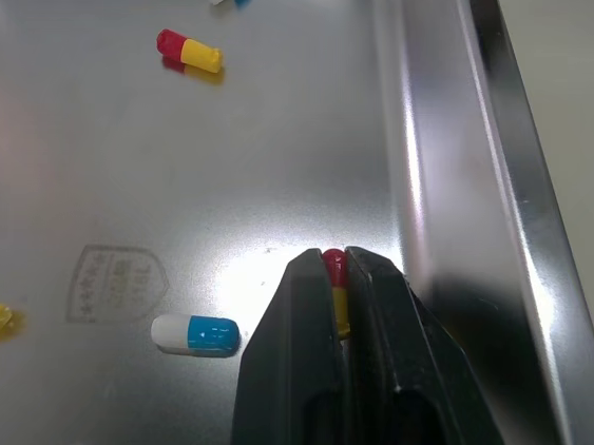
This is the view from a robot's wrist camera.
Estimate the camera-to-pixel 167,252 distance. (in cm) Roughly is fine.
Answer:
Approximately 11 cm
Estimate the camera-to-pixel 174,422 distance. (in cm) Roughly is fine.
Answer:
Approximately 9 cm
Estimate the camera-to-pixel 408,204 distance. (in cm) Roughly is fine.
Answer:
Approximately 12 cm
